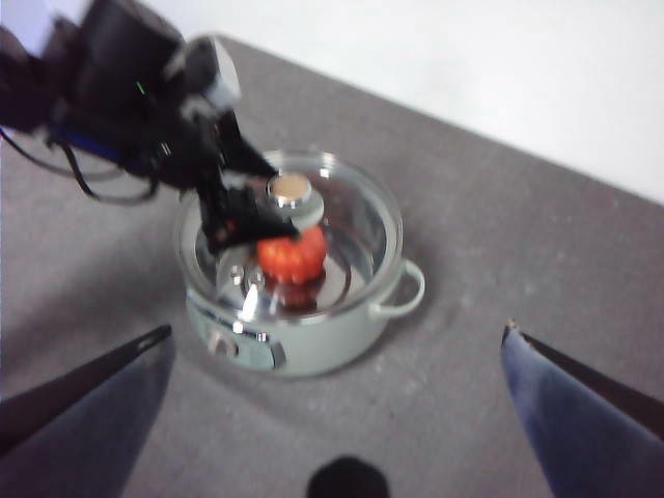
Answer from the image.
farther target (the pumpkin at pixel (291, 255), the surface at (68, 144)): pumpkin at pixel (291, 255)
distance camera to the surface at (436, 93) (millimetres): 840
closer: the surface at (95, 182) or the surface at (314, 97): surface at (95, 182)
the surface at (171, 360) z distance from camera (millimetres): 124
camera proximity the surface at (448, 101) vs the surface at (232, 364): surface at (232, 364)
